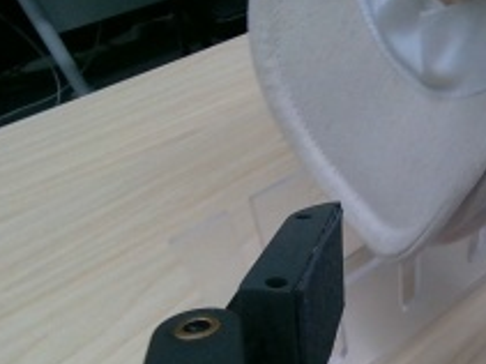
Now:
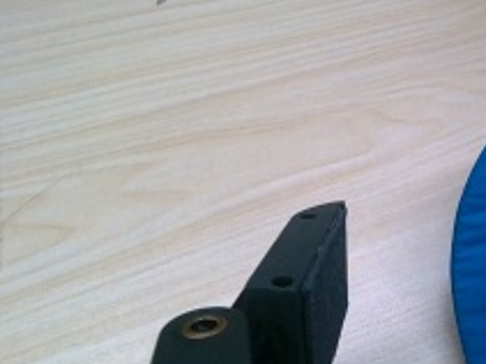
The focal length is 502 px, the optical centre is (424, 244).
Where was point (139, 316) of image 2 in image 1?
out of view
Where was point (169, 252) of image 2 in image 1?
out of view
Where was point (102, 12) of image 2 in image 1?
out of view
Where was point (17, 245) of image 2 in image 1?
out of view
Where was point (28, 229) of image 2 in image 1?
out of view
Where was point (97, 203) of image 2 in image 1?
out of view
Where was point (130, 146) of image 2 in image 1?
out of view
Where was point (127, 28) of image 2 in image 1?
out of view
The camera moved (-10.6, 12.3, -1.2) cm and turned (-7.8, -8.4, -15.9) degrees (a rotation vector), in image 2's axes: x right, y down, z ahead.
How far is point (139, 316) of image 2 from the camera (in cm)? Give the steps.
In image 1: out of view, so can't triangulate
Depth by eye ≈ 16.1 cm
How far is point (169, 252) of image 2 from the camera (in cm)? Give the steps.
In image 1: out of view, so can't triangulate
Depth by eye ≈ 17.5 cm
